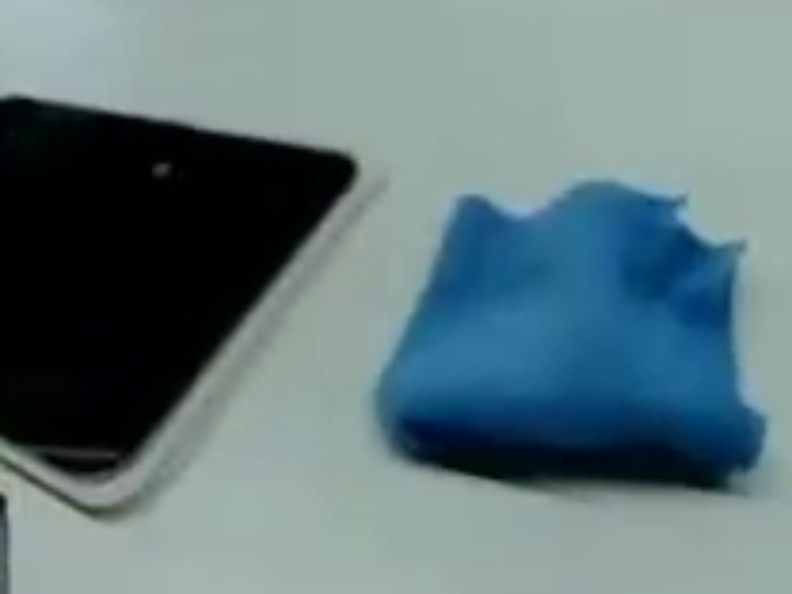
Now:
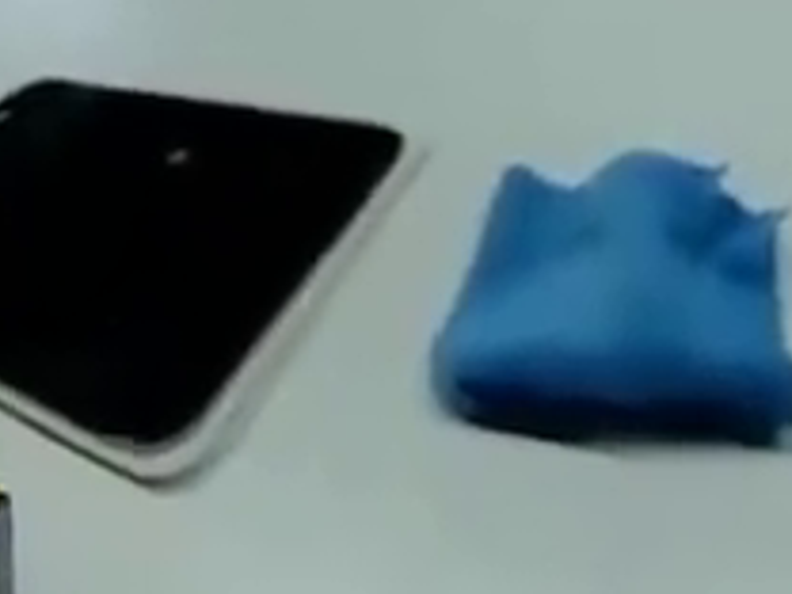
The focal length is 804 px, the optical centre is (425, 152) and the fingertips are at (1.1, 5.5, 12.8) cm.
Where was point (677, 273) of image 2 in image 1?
[630, 311]
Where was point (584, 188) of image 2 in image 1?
[538, 219]
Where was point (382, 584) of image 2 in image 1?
out of view
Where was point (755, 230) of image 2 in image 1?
[712, 265]
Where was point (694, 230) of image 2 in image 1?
[649, 265]
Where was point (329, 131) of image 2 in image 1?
[285, 155]
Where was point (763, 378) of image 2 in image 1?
[714, 423]
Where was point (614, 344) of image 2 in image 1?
[562, 386]
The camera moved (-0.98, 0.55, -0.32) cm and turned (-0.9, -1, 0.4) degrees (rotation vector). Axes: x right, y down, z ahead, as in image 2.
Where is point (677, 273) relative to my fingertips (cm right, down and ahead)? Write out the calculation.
Same point in image 1: (630, 311)
Lens distortion: too large to triangulate
Estimated depth ≈ 20.4 cm
Right of the camera ≈ 6.7 cm
Down from the camera ≈ 3.2 cm
Offset = (right, down, depth) - fingertips = (6.7, 3.2, 20.4) - (1.1, 5.5, 12.8) = (5.6, -2.3, 7.6) cm
If I closed now, would that point be between the fingertips? no
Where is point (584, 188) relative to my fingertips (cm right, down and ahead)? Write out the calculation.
Same point in image 1: (538, 219)
Lens distortion: small
Without the rotation = (538, 219) rotated by (0.9, 1, -0.4) degrees = (553, 206)
Disparity in x = 553 - 584 = -31 px
Pixels from centre = 553 - 425 = 128 px
Depth = (focal length * move right - pixels from centre * move ahead) / disparity = (804 * (-0.98) - 128 * (-0.32)) / (-31) = (-787.92 - (-40.96)) / (-31) = -746.96 / (-31) = 24.1 cm
Right of the camera = (x - centre x) * depth / focal length = (584 - 425) * 24.1 / 804 = 4.8 cm
Down from the camera = (y - centre y) * depth / focal length = (188 - 152) * 24.1 / 804 = 1.1 cm
Offset = (right, down, depth) - fingertips = (4.8, 1.1, 24.1) - (1.1, 5.5, 12.8) = (3.7, -4.4, 11.3) cm
If I closed now, would that point be between the fingertips? no
